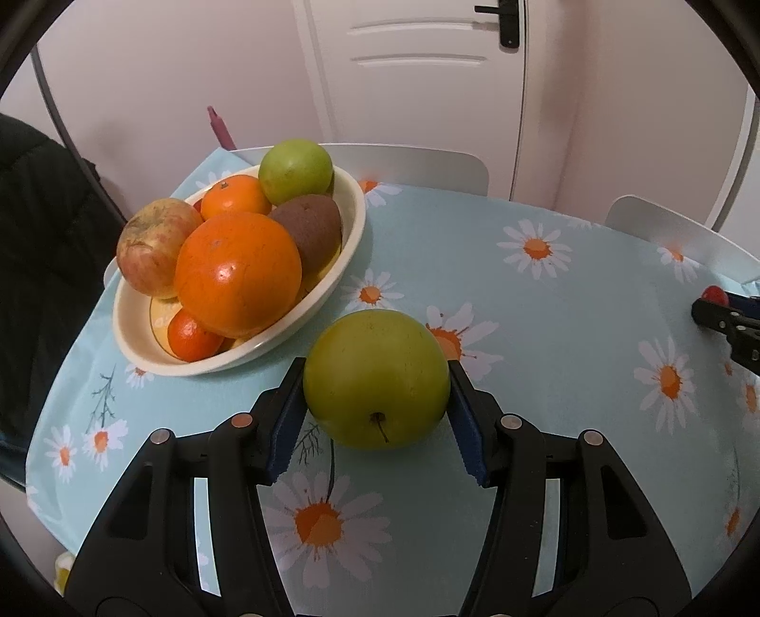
Roughly how far is the green apple at pixel [375, 371] from the wrinkled apple at pixel [151, 240] in the actual scene? A rough figure will do. Around 16 cm.
8.7 cm of clearance, enough for the green apple at pixel [375, 371]? Yep.
Distance from camera: which is greater, the wrinkled apple at pixel [151, 240] or the green apple at pixel [375, 371]? The wrinkled apple.
Guess how far the brown fruit at pixel [309, 219] is from the lens. A rough figure will do. Around 16 cm.
